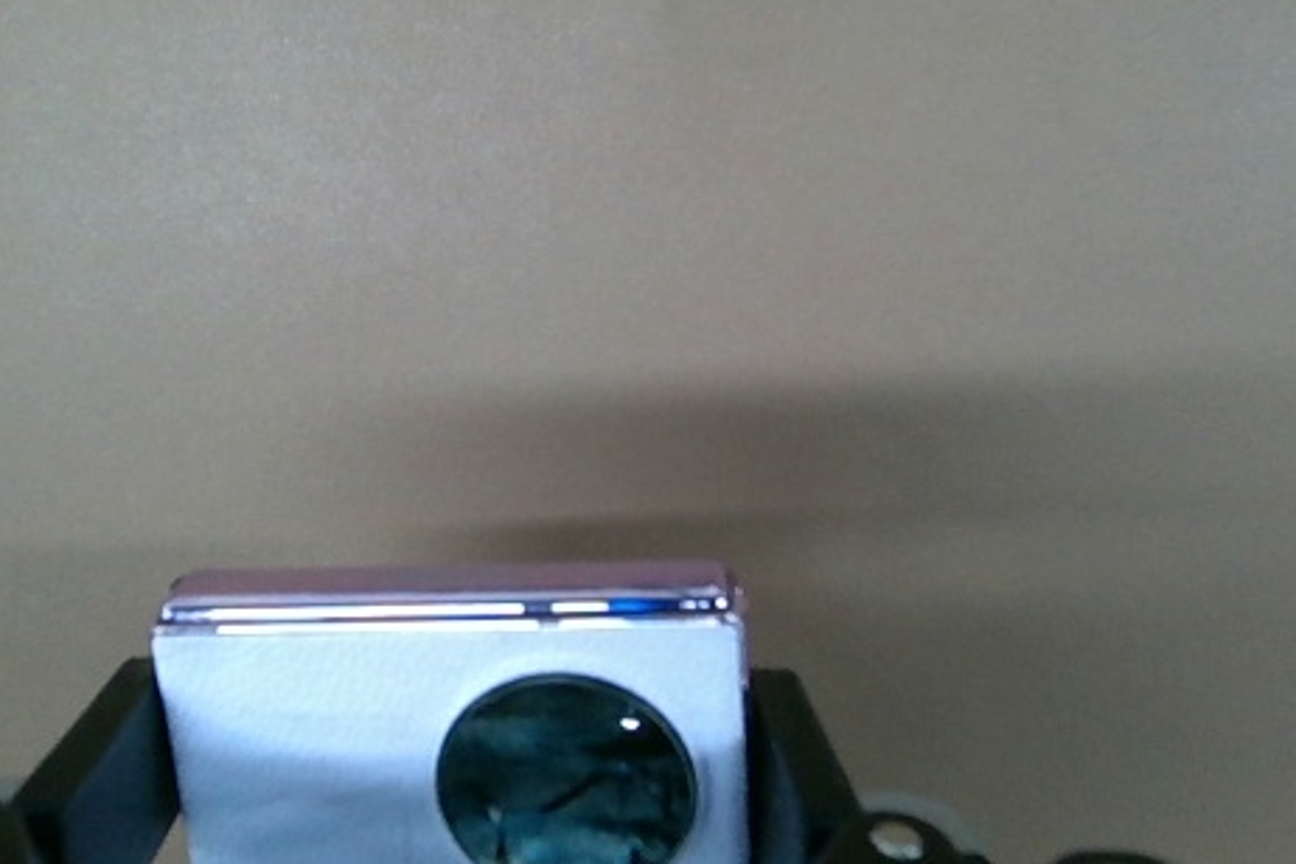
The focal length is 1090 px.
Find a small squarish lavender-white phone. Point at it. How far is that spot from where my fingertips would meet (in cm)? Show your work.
Where the fingertips would meet: pixel (471, 705), depth ≈ 16.4 cm
Small squarish lavender-white phone: pixel (455, 770), depth ≈ 13.9 cm
Ahead = object depth − fingertip depth = 13.9 − 16.4 = -2.5 cm
Right of the fingertips ≈ 0.0 cm
Down from the fingertips ≈ -0.1 cm
Total distance = √(ahead² + right² + down²) = √((-2.5)² + 0.0² + (-0.1)²) = 2.5 cm
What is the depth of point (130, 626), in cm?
24.5
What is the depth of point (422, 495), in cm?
24.2
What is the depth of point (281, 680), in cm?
13.9
